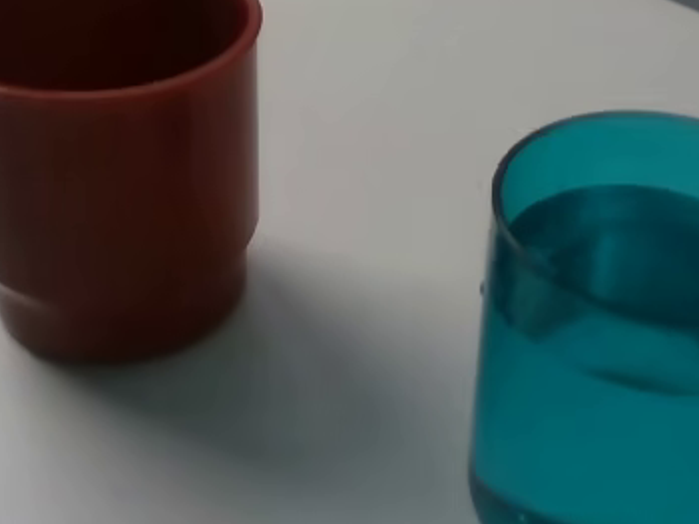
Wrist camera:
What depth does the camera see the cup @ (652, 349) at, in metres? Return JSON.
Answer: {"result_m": 0.213}
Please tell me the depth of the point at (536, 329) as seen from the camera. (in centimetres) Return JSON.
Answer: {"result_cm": 22.5}
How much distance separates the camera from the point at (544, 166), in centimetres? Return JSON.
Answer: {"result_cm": 24.5}
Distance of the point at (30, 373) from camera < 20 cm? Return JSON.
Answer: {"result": false}
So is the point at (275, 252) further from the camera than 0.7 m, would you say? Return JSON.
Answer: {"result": false}
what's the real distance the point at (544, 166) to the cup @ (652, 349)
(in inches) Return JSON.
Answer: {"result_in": 1.9}
